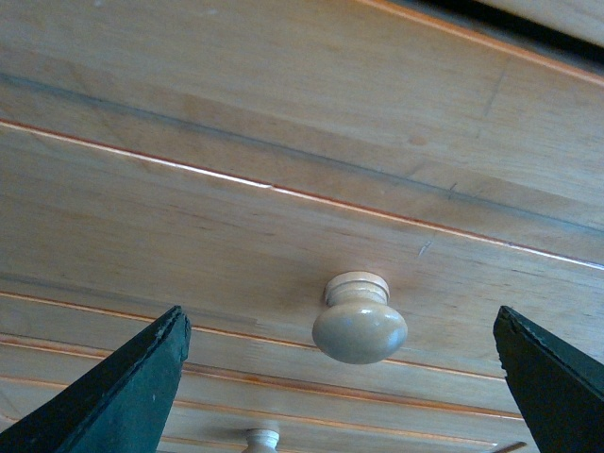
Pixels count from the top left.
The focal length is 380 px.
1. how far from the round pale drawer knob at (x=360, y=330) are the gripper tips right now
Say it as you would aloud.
nine millimetres
